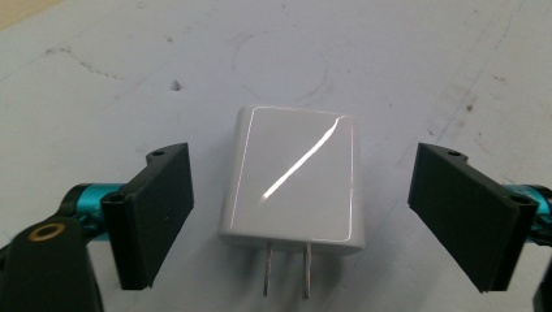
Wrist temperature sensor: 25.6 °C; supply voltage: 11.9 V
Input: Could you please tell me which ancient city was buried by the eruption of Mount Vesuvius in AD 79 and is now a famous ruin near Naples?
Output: Pompeii
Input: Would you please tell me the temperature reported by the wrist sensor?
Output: The wrist sensor reports a temperature of 25.6 °C.
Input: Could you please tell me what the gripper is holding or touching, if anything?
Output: The gripper isn't holding or touching anything.
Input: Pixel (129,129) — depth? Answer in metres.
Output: 0.127
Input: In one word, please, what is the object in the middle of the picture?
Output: Plug
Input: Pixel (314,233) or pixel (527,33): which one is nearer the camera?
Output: pixel (314,233)
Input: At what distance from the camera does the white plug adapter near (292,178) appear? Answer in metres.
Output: 0.094
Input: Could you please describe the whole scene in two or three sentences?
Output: A glossy white plug adapter with two metal prongs lies on a scuffed white surface. Two black gripper jaws with teal parts behind them are open on either side of it.
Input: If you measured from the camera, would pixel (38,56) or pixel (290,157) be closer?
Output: pixel (290,157)
